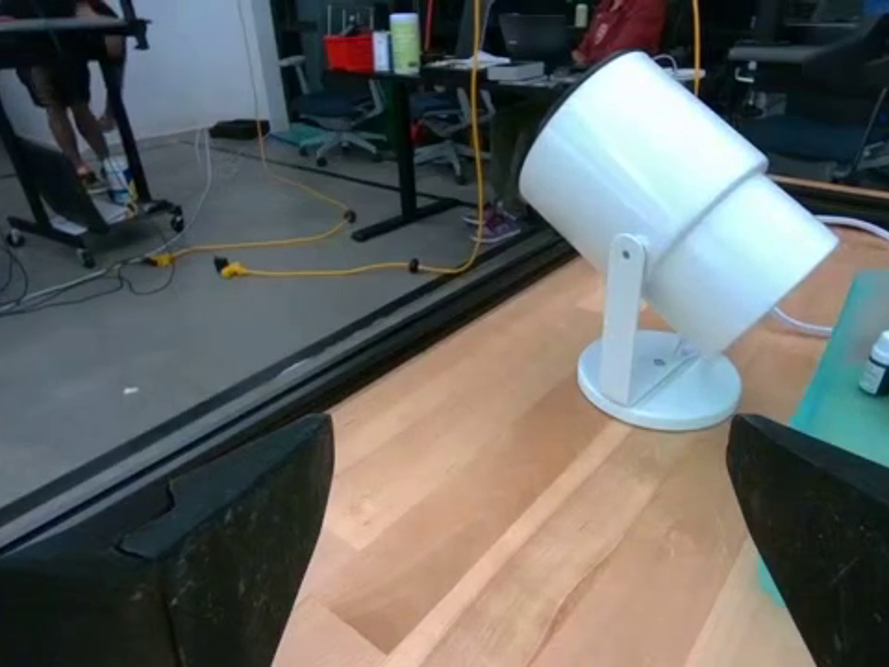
How far does the TCP still need to travel forward to reach the level of the white cylinder at (643, 169)?
Around 216 mm

What horizontal-and-vertical displacement aligns the gripper with the white cylinder at (643, 169)?
71 mm right, 33 mm up

